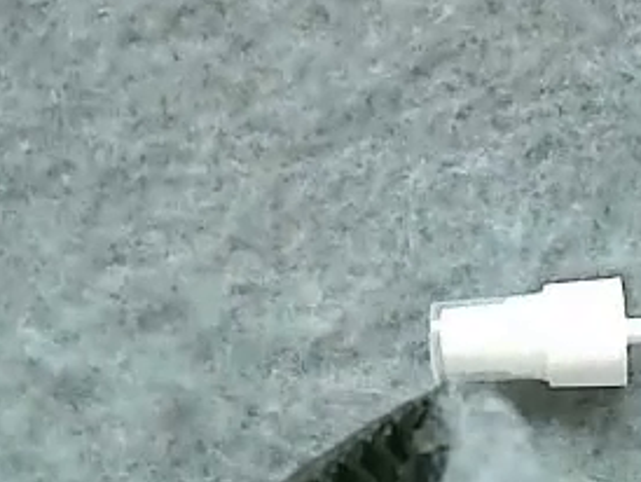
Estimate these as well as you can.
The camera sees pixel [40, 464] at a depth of 9.9 in.
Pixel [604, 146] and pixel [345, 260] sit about 2.6 in from each other.
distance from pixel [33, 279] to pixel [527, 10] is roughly 5.3 in
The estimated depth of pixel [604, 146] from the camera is 9.6 in.
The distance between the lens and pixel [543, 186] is 9.6 in.
